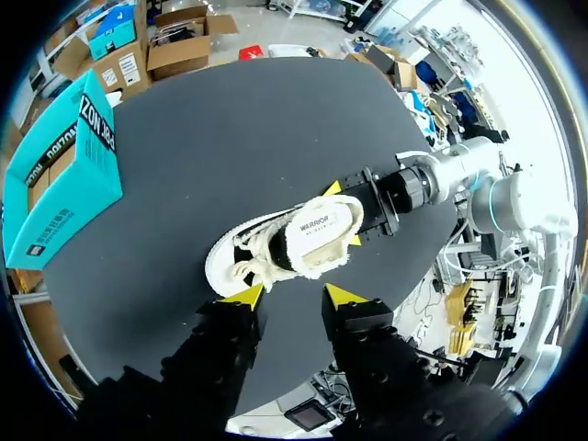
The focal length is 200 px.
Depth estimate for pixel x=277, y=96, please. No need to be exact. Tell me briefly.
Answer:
The camera is separated from pixel x=277, y=96 by 14 in.
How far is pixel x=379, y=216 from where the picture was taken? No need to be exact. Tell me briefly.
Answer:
Along the camera's viewing axis, pixel x=379, y=216 is 15 in out.
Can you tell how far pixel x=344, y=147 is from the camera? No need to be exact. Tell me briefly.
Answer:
The z-distance from the camera to pixel x=344, y=147 is 15 in.
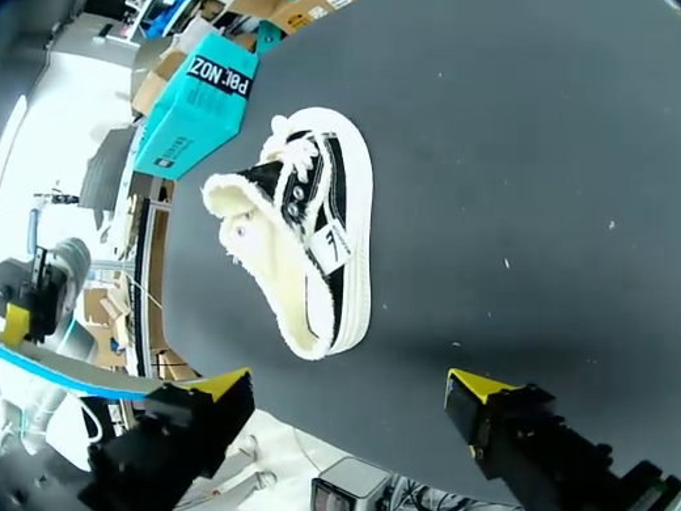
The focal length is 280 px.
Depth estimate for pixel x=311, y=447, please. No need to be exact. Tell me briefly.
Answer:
The camera is separated from pixel x=311, y=447 by 48 in.
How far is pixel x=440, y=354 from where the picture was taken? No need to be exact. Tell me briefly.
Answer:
Along the camera's viewing axis, pixel x=440, y=354 is 8 in out.
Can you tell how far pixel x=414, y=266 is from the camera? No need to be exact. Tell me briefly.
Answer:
The z-distance from the camera to pixel x=414, y=266 is 9 in.
